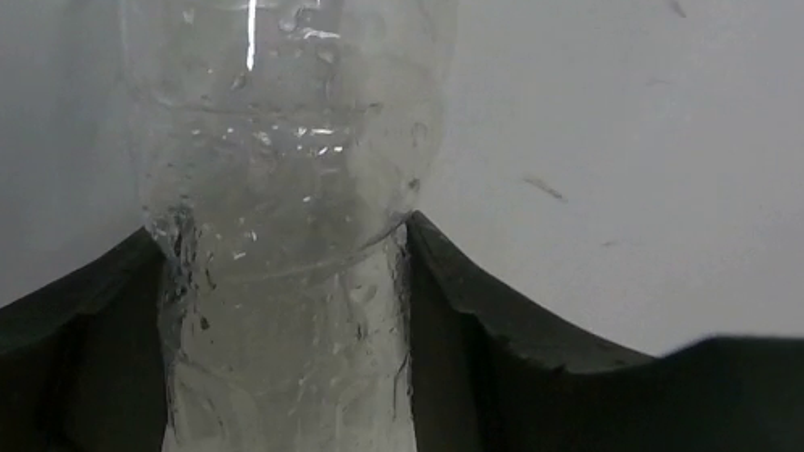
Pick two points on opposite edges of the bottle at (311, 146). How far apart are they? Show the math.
Real size ≈ 7.6 cm
Edges: (134, 146), (438, 146)
Apparent size = 438 - 134 = 304 px
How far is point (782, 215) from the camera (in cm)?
20.9
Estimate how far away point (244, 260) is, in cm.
14.7
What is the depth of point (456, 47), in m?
0.160
